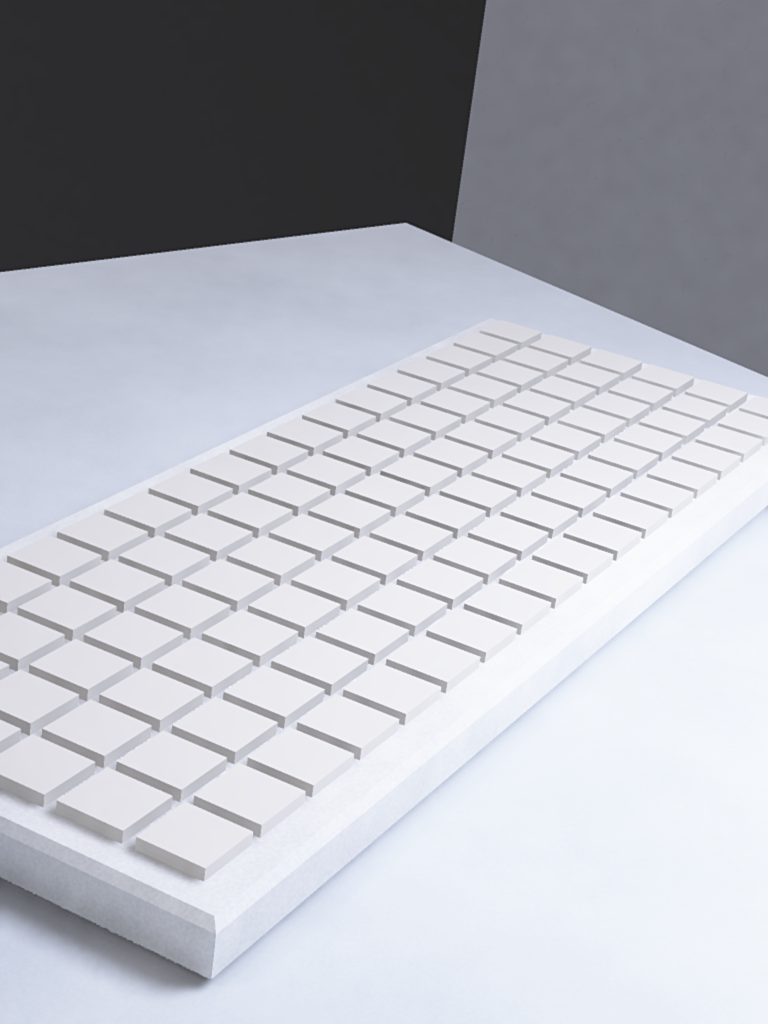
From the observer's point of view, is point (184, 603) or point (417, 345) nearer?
point (184, 603)

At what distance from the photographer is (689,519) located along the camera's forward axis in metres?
0.556

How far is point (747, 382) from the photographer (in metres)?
0.715

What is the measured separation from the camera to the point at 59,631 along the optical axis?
17.66 inches

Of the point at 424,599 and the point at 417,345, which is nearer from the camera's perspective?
the point at 424,599

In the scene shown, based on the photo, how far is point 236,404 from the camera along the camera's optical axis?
0.633 metres

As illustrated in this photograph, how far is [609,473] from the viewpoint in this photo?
572 mm

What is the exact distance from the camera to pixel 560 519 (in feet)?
1.763

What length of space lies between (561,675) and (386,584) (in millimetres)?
49

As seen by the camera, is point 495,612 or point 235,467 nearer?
point 495,612

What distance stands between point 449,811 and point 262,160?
44.86 inches

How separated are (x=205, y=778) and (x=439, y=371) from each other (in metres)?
0.261

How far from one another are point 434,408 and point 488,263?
22.0 cm

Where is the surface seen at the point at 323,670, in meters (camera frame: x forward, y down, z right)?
(0.443, 0.035, -0.014)

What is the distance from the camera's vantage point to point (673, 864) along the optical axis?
16.54 inches

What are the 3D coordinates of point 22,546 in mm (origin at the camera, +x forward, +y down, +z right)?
(489, 8, -89)

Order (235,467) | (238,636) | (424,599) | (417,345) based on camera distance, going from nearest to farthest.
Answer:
(238,636)
(424,599)
(235,467)
(417,345)

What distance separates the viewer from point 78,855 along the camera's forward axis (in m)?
0.373

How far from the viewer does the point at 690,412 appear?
0.628 metres

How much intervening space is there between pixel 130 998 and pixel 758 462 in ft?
1.019

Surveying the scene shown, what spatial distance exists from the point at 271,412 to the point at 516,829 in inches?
9.33

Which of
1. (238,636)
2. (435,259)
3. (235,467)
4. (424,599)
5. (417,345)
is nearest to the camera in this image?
(238,636)

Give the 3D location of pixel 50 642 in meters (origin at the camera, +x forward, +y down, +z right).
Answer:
(0.440, 0.029, -0.074)
